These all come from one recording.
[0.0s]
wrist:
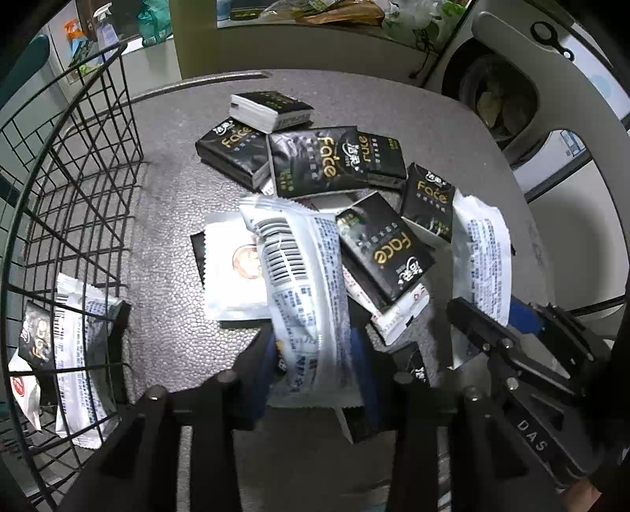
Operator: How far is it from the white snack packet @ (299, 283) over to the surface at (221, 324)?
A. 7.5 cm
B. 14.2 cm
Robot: A
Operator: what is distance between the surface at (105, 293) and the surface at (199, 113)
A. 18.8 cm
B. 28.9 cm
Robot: A
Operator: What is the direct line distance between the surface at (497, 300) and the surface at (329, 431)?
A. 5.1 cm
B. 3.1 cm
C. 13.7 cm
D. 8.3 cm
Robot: C
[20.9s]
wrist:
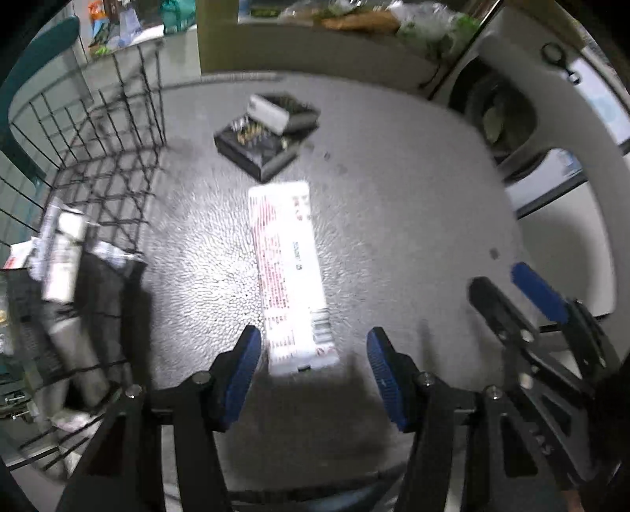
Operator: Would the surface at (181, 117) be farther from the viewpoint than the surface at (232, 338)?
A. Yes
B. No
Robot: A
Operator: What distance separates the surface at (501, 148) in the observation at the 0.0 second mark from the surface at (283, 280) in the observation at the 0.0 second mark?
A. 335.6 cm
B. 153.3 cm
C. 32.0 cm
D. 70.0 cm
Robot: D
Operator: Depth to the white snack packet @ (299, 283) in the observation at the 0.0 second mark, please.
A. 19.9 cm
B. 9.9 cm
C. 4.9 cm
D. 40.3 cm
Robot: B
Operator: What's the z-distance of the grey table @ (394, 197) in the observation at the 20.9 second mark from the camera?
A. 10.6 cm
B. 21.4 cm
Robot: B
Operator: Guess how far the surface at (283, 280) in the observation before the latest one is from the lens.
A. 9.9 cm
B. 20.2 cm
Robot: A
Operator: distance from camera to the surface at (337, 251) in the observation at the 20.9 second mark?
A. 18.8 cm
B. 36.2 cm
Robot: A
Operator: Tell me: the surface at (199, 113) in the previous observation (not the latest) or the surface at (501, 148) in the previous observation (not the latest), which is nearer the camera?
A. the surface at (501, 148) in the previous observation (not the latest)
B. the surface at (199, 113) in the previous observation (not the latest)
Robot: B
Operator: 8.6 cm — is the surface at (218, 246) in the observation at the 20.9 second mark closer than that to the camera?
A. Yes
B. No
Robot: B
